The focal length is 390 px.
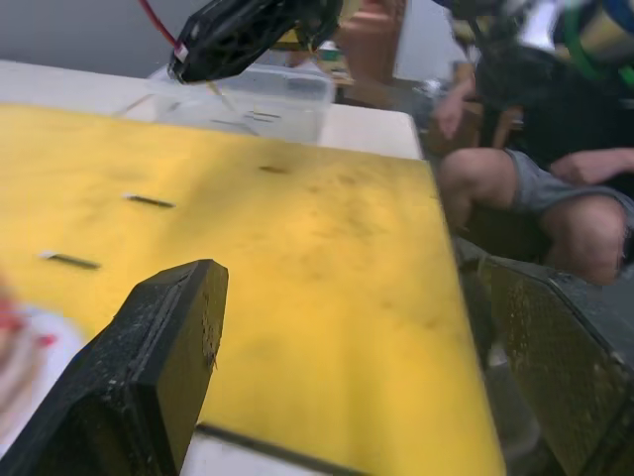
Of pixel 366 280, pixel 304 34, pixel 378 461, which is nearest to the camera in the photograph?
pixel 378 461

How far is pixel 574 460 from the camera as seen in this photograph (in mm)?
65

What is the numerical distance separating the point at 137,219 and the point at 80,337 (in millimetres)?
119

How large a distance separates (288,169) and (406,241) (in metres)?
0.142

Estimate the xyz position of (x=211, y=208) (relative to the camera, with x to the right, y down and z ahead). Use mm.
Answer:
(-85, -21, 308)

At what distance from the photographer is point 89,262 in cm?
24.4

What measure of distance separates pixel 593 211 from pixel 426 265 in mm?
813

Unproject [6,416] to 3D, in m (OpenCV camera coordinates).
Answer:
(-0.113, 0.066, 0.138)

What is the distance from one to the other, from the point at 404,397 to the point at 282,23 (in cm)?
19.6

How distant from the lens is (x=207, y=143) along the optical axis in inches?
16.04

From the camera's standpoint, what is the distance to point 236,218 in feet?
0.983

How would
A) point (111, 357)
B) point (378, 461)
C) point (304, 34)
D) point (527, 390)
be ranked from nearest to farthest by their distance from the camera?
point (111, 357), point (527, 390), point (378, 461), point (304, 34)

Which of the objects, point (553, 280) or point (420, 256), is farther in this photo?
point (420, 256)

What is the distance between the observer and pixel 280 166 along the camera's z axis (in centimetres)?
38.1

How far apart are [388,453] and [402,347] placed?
0.060 meters

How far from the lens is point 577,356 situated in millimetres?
64

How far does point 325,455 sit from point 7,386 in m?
0.124

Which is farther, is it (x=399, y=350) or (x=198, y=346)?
(x=399, y=350)

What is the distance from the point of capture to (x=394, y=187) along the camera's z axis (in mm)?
369

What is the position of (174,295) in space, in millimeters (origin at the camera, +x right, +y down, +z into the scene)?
(-27, 11, 72)

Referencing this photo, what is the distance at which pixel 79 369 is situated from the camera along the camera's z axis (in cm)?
5.8

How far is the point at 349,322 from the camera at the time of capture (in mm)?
224

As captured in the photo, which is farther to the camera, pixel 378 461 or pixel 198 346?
pixel 378 461
